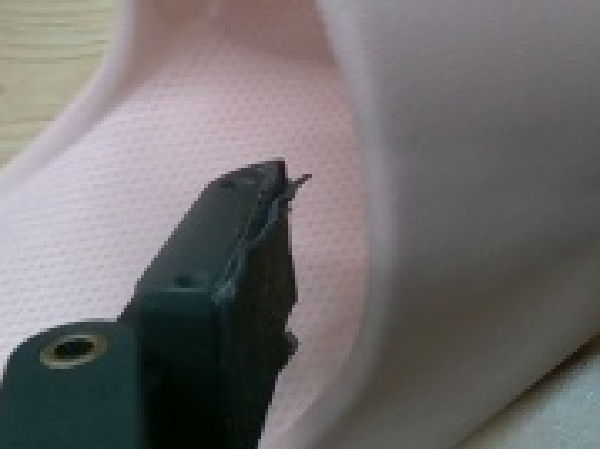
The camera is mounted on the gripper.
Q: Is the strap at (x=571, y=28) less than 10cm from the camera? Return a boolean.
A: true
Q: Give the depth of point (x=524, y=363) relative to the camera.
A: Measured from the camera, point (x=524, y=363) is 10.9cm away.
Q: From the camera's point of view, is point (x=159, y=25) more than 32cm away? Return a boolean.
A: false
